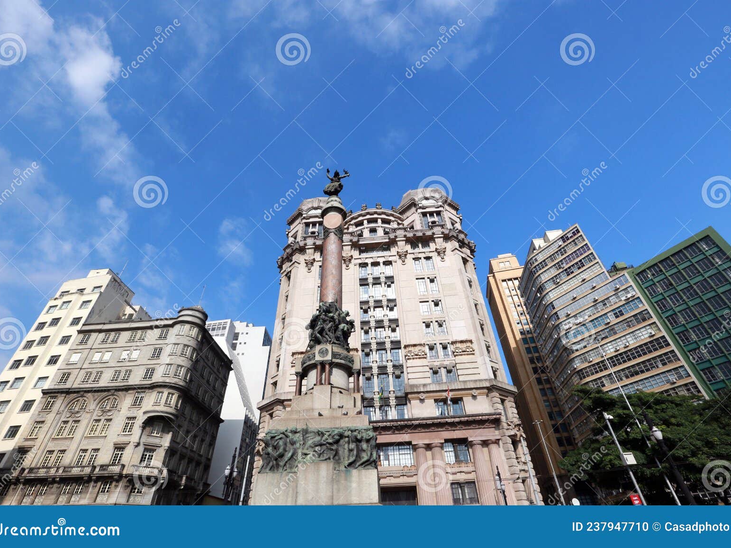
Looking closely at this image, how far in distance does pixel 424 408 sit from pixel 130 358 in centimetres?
3439

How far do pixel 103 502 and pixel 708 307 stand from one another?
66247mm

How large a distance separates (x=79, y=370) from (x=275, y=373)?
2358 cm

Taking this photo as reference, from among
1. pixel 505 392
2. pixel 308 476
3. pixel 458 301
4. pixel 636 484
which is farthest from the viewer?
pixel 458 301

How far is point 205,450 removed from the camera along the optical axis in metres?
46.7

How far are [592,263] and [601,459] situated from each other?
35.3 metres

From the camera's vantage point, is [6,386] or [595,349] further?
[595,349]

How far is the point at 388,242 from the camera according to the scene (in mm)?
47635

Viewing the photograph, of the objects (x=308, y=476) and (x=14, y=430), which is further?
(x=14, y=430)

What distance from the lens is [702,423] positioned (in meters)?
29.5

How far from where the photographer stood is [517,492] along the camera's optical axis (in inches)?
1113

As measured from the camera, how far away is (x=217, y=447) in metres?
58.8

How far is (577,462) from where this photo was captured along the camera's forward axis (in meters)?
32.1

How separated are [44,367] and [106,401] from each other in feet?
34.6

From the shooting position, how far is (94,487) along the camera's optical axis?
33.8 metres

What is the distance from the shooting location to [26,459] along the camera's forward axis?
36395 mm

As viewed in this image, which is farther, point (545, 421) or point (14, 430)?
point (545, 421)

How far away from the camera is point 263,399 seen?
37873 mm

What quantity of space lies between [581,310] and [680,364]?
1399 centimetres

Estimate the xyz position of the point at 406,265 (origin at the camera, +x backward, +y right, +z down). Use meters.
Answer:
(-45.14, 4.86, -1.07)

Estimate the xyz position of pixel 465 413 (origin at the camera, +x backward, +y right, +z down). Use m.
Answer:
(-31.51, 8.35, 11.63)

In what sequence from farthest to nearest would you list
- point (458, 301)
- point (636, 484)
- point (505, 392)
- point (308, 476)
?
point (458, 301)
point (505, 392)
point (636, 484)
point (308, 476)

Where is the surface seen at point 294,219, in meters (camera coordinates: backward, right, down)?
(-55.94, -10.51, -8.05)
